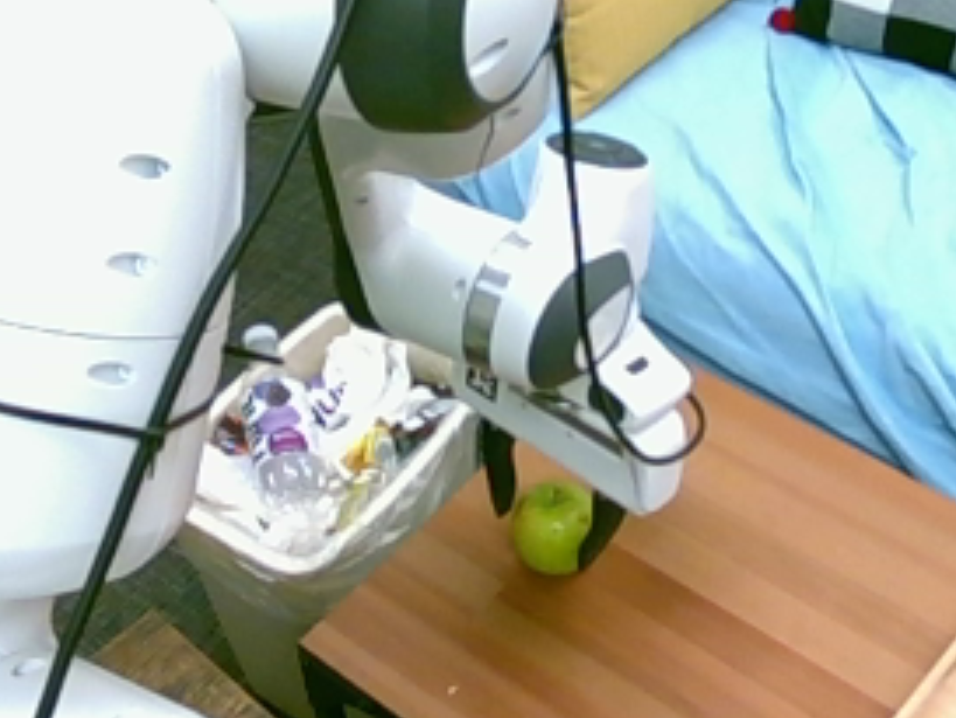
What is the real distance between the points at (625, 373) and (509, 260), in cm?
15.1
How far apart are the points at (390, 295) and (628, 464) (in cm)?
23.0
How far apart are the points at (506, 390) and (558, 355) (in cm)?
21.1
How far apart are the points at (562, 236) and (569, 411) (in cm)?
19.1
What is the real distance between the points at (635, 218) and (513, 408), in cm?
21.2
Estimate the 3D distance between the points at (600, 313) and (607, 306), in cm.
0.7
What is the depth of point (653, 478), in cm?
97.6
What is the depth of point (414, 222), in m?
0.851
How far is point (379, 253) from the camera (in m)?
0.829
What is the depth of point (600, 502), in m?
1.036
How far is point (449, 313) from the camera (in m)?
0.848
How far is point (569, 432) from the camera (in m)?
1.013
